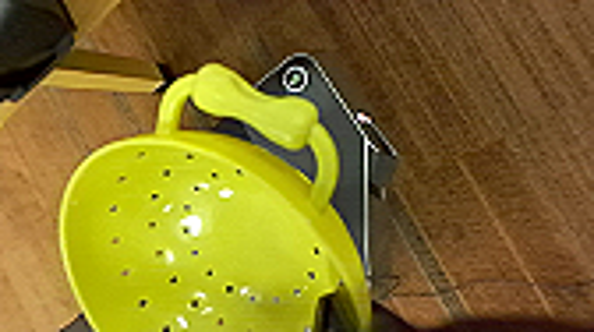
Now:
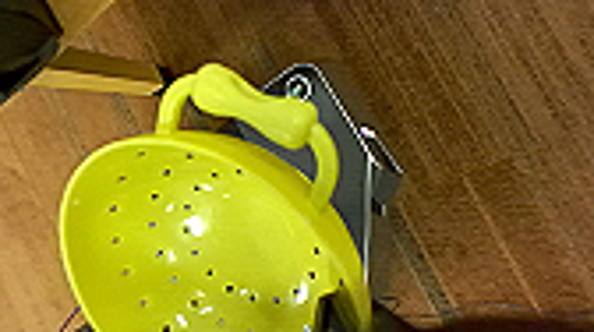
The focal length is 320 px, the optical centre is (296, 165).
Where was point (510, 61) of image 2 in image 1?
[499, 44]
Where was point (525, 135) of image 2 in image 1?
[515, 117]
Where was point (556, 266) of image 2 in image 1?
[549, 242]
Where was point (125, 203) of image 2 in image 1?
moved
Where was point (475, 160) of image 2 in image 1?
[468, 143]
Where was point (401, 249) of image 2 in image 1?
[401, 232]
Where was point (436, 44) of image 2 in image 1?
[427, 31]
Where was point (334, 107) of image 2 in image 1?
[330, 96]
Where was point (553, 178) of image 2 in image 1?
[543, 156]
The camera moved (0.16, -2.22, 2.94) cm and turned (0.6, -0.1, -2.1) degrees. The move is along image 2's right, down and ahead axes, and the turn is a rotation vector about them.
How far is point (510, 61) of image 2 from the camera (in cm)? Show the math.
Match in image 1: (499, 44)
Lens distortion: small
Without the rotation = (499, 44) rotated by (-0.6, 0.1, 2.1) degrees = (503, 55)
Shift in x = 503 - 510 = -7 px, too small to triangulate
Depth by eye ≈ 76.3 cm
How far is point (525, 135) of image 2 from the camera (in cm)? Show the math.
Match in image 1: (515, 117)
Lens distortion: small
Without the rotation = (515, 117) rotated by (-0.6, 0.1, 2.1) degrees = (517, 128)
Shift in x = 517 - 525 = -8 px, too small to triangulate
Depth by eye ≈ 77.6 cm
